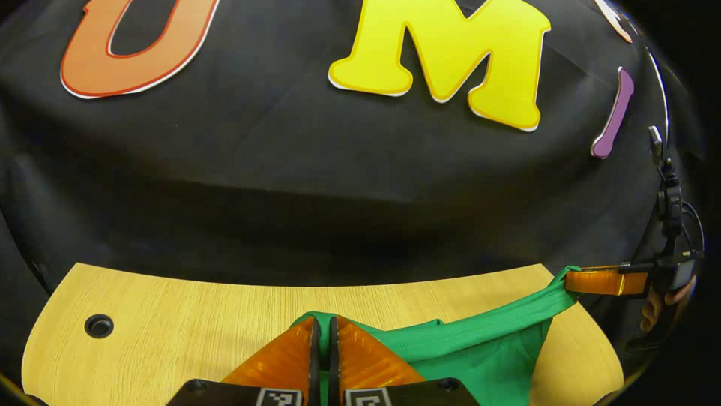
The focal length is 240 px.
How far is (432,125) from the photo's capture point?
0.926 ft

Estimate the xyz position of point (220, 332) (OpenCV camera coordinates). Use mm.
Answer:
(-156, 167, 199)

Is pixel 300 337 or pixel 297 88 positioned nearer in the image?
pixel 300 337

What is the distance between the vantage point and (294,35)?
0.650 feet

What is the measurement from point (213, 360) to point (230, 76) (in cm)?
35.4

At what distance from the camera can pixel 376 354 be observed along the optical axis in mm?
88

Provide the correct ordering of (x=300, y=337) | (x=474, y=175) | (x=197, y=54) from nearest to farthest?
(x=300, y=337)
(x=197, y=54)
(x=474, y=175)

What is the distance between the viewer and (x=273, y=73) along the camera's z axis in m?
0.215

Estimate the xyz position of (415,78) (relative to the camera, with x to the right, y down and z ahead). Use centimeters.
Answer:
(7.2, -17.5, 25.3)

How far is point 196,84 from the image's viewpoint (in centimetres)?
19.2

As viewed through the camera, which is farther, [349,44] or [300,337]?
[349,44]

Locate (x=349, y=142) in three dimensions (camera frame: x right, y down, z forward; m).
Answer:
(-0.012, -0.079, 0.268)

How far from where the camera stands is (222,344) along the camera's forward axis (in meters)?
0.183

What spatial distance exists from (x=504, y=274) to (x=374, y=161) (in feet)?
1.212

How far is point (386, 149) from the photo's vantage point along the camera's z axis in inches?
11.06

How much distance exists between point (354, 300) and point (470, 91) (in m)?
0.358

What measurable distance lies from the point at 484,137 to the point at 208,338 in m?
0.456

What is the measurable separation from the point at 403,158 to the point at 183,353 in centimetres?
37.0

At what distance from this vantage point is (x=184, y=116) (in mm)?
205

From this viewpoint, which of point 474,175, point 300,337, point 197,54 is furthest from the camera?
point 474,175

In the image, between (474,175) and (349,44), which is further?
(474,175)

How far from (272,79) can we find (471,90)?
251mm

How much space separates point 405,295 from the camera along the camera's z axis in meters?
0.324
